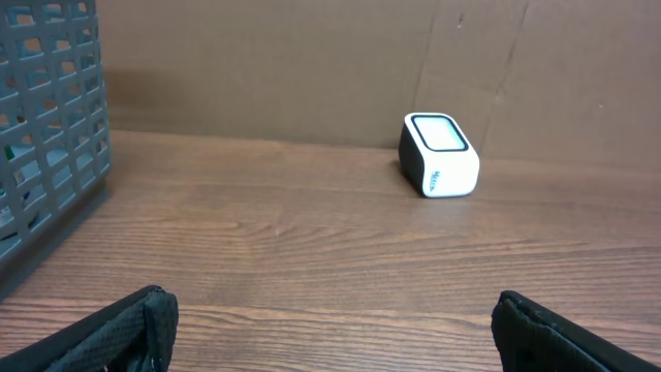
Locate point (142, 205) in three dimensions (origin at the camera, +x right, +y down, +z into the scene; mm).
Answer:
(-234, 22, 411)

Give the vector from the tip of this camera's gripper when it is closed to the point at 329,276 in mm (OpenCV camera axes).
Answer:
(-1, 56, 242)

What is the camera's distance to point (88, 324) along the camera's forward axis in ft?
0.22

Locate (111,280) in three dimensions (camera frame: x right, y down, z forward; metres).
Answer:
(-0.204, 0.086, 0.307)

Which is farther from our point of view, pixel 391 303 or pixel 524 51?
pixel 524 51

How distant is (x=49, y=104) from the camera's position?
0.968 ft

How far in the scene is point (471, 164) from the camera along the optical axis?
18.84 inches

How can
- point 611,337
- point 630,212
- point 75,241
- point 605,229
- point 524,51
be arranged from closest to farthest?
point 611,337 < point 75,241 < point 605,229 < point 630,212 < point 524,51

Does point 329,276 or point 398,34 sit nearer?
point 329,276

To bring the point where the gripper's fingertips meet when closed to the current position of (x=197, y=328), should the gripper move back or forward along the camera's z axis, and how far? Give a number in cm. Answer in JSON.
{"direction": "forward", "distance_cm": 17.8}

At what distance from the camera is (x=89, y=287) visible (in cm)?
29.7

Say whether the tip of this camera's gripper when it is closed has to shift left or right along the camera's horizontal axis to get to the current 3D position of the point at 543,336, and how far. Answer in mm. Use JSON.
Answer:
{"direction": "right", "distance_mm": 48}

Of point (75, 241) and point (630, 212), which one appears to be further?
point (630, 212)

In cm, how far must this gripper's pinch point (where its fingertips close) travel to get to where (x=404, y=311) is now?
23.6

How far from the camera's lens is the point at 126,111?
60.6cm

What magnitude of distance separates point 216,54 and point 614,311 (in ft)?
2.06

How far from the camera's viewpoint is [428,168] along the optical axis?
0.47m

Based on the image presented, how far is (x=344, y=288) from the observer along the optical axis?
1.062 ft

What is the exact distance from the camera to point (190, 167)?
50.4cm

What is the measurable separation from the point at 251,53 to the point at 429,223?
396mm

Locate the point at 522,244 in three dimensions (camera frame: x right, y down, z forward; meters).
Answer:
(0.234, 0.071, 0.410)

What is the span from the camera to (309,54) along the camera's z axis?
1.834 feet

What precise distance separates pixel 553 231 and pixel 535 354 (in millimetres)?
439

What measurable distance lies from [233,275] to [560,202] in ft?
1.60

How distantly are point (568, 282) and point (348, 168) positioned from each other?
32.3 centimetres

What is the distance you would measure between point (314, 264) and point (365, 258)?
56mm

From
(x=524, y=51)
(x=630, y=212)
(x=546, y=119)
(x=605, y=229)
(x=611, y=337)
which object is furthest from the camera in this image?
(x=546, y=119)
